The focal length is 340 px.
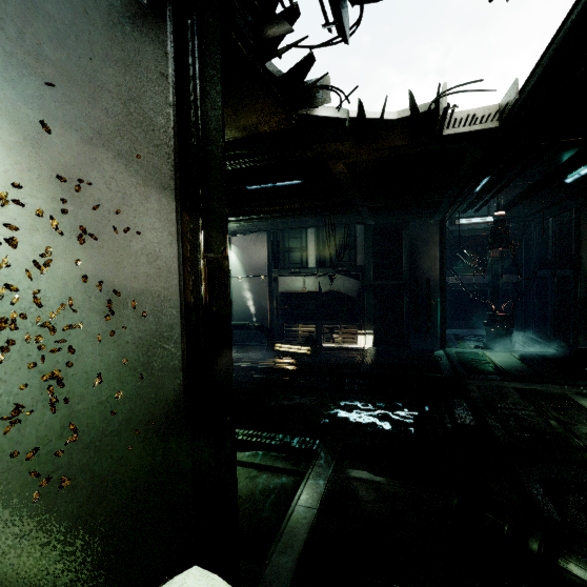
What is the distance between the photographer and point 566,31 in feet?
8.85

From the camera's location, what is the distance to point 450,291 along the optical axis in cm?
1450

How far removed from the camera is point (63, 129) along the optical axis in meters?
1.07

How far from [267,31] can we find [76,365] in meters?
2.84

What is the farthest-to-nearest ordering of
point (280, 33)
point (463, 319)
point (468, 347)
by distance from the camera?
point (463, 319), point (468, 347), point (280, 33)

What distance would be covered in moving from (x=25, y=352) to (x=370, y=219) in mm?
10561

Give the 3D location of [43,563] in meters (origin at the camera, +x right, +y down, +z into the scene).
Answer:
(-0.75, 0.81, 0.99)

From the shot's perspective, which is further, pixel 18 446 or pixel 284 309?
pixel 284 309

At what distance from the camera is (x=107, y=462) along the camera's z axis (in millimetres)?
1214

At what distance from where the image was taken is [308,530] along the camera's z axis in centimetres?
326

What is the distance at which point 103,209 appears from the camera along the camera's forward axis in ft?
3.98

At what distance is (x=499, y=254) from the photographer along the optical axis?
1198 cm

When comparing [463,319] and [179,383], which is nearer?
[179,383]

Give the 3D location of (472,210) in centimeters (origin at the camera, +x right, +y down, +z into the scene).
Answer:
(743, -342, 1421)

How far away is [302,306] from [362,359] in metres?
3.42

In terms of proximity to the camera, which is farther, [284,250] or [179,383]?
[284,250]

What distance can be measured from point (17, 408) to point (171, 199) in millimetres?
1062

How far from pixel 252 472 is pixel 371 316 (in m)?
8.18

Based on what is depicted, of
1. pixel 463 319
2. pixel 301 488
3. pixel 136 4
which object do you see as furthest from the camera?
pixel 463 319

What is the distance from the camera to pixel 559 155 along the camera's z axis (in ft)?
26.8

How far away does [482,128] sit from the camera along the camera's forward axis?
4302 millimetres

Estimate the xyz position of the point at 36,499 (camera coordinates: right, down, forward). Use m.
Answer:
(-0.68, 0.54, 0.87)

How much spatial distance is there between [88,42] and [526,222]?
15860 mm
